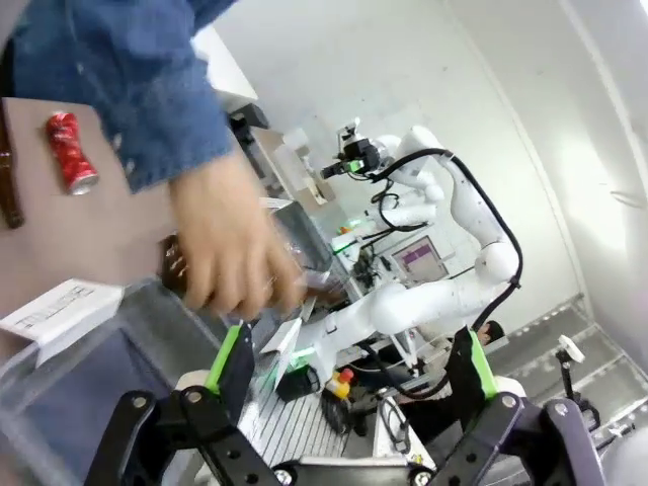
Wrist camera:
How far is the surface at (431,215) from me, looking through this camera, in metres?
Its depth is about 2.137 m.
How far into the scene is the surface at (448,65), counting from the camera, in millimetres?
Depth: 3126 mm.
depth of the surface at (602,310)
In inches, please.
It's 116.8 in away.
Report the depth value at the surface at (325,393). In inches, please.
Depth: 45.6 in.
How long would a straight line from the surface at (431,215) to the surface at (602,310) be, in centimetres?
It's about 242.1 cm.
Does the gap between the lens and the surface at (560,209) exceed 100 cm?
yes
